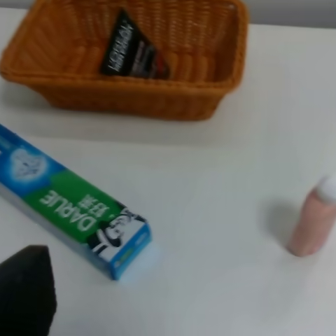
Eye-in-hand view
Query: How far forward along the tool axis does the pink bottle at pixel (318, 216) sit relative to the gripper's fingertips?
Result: Around 9.8 in to go.
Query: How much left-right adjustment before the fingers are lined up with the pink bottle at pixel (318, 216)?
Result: Estimate: 3.6 in to the right.
